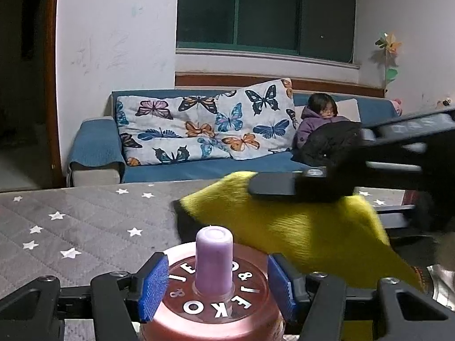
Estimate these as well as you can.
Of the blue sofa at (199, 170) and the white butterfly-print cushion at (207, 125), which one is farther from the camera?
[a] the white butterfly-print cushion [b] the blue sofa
[a] the white butterfly-print cushion
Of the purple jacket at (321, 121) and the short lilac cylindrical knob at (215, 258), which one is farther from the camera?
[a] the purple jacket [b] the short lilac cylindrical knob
[a] the purple jacket
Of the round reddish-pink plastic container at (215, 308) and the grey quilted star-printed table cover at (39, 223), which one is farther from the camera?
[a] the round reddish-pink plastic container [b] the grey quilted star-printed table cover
[b] the grey quilted star-printed table cover
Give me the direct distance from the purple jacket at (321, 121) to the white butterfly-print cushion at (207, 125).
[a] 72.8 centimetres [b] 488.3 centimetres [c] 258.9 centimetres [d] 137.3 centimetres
[a] 72.8 centimetres
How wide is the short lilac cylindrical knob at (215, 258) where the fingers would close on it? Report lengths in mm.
14 millimetres
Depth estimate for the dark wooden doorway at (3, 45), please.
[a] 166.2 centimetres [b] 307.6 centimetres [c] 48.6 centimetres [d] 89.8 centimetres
[b] 307.6 centimetres
